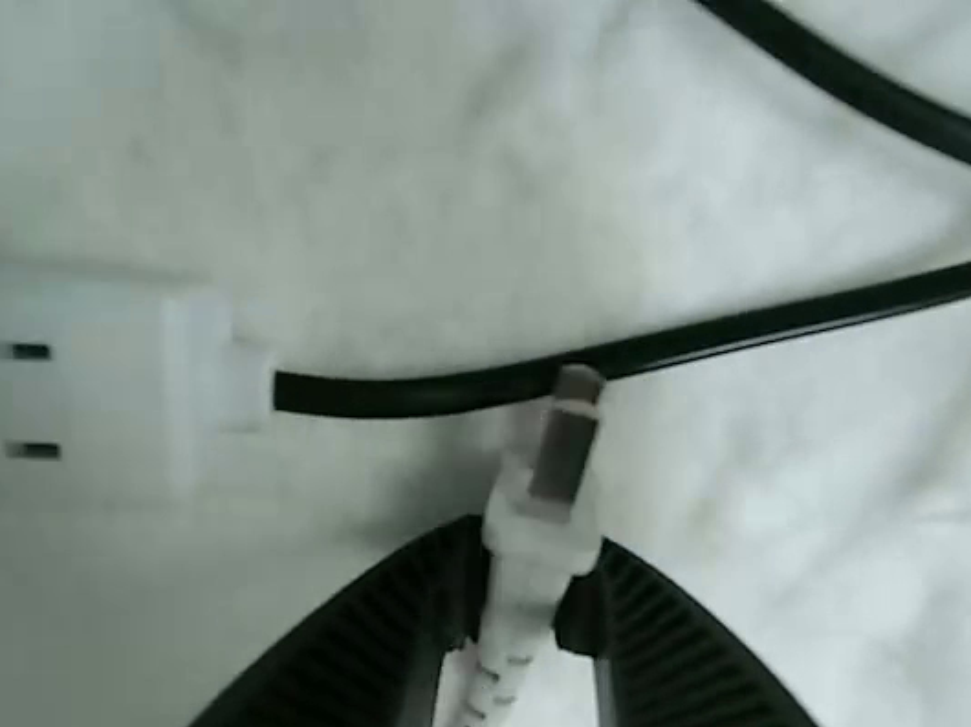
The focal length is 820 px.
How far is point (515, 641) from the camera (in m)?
0.121
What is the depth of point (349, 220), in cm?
11.4
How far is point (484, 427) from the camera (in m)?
0.121
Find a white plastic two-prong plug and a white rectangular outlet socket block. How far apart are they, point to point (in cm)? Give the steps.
White plastic two-prong plug: at (541, 495), depth ≈ 11.2 cm
White rectangular outlet socket block: at (83, 387), depth ≈ 11.7 cm
Difference in the image plane ≈ 6.7 cm
Depth difference = 11.7 − 11.2 = 0.5 cm
Distance = √(difference in the image plane² + depth difference²) = √(6.7² + 0.5²) = 6.7 cm
